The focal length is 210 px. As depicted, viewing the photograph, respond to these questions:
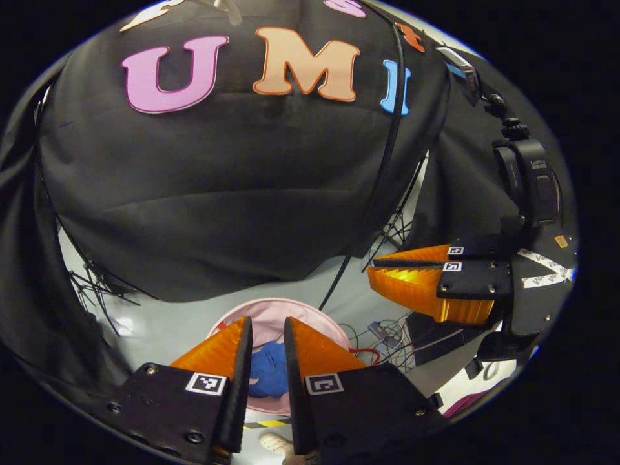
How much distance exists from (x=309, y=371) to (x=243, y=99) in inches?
24.04

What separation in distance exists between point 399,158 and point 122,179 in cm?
92.2

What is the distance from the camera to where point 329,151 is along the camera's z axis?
62.7cm

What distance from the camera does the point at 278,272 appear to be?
968 mm

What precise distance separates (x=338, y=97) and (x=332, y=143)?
0.591 feet

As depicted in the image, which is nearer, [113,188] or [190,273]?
[113,188]

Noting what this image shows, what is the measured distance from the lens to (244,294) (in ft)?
3.416

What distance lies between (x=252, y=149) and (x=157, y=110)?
0.309 metres

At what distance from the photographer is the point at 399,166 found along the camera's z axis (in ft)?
2.253

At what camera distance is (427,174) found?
0.707 meters

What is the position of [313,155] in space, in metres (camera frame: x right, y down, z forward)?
(0.019, -0.275, 0.617)

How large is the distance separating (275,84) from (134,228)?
666 mm

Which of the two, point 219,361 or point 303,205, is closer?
point 219,361

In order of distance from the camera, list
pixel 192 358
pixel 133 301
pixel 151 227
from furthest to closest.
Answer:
1. pixel 133 301
2. pixel 151 227
3. pixel 192 358

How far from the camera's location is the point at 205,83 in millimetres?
347

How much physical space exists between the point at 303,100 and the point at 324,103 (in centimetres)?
7.0

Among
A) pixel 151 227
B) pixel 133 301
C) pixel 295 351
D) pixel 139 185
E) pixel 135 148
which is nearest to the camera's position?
pixel 295 351

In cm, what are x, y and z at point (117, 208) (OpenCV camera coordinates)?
(-58.1, -8.9, 42.6)

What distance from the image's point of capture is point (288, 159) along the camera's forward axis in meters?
0.594

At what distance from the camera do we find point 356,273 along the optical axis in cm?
124.7

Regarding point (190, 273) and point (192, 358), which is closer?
point (192, 358)

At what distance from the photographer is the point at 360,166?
0.681 metres

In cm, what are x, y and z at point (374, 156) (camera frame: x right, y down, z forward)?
(23.9, -30.2, 67.0)
